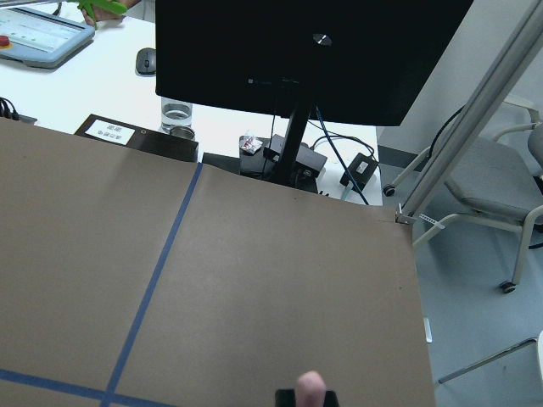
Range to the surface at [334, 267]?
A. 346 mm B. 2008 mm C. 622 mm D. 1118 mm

C. 622 mm

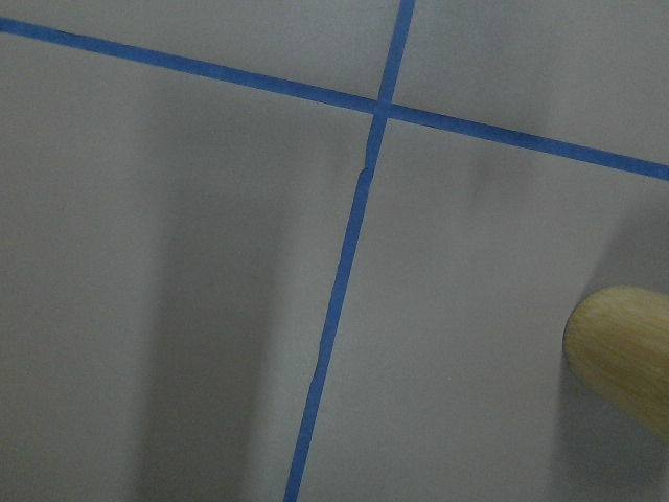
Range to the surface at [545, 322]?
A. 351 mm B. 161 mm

A. 351 mm

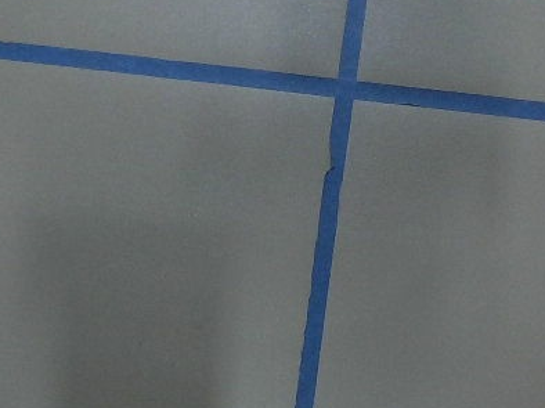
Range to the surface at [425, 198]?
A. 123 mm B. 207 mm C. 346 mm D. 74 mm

C. 346 mm

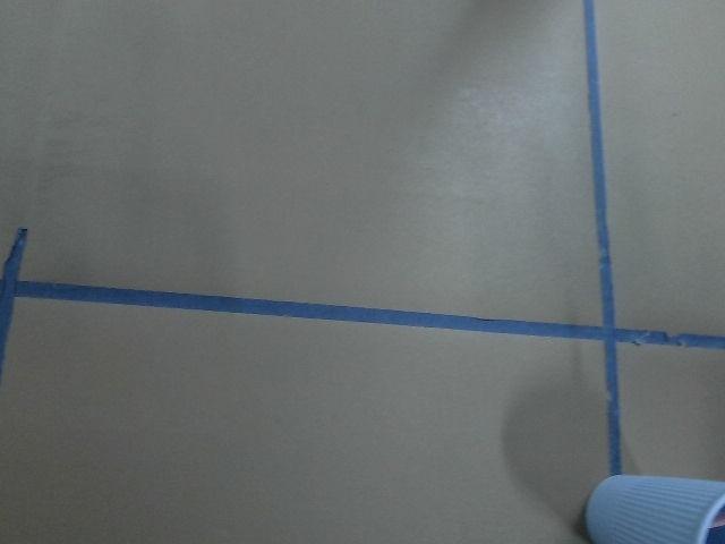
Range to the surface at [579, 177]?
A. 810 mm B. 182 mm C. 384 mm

C. 384 mm

